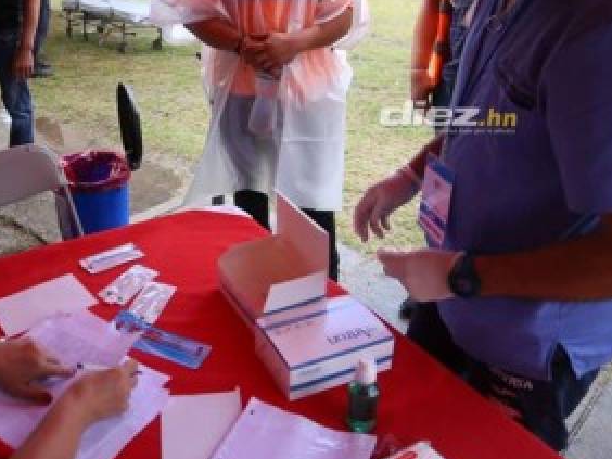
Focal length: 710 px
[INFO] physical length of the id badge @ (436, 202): 5 inches
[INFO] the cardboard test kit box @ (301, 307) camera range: 36 inches
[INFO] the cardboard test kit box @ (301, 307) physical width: 5 inches
